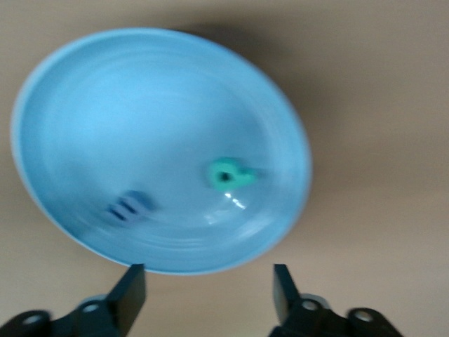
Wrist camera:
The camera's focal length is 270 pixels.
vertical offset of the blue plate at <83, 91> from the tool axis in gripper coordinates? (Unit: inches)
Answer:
up: 4.4 in
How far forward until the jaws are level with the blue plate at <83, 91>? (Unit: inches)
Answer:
0.6 in
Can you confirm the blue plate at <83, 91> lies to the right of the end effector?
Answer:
no
